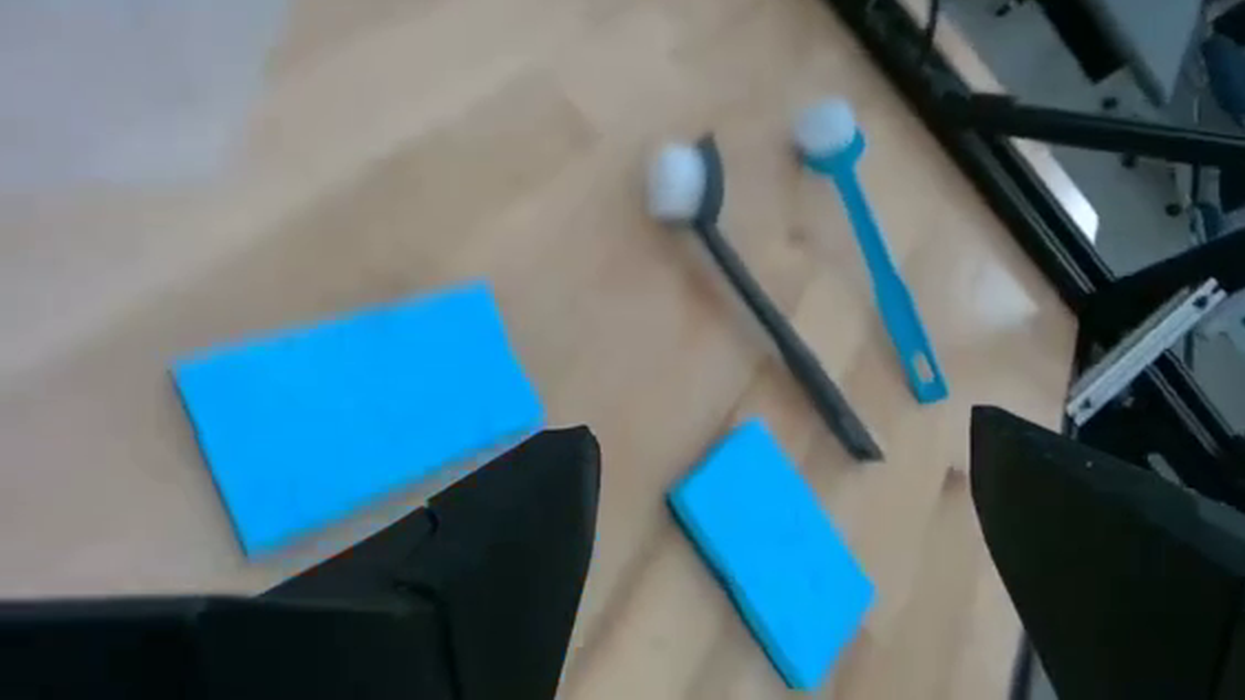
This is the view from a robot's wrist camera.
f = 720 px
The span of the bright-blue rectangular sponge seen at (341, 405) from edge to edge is 2.4 in.
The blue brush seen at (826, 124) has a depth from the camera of 17.2 in.
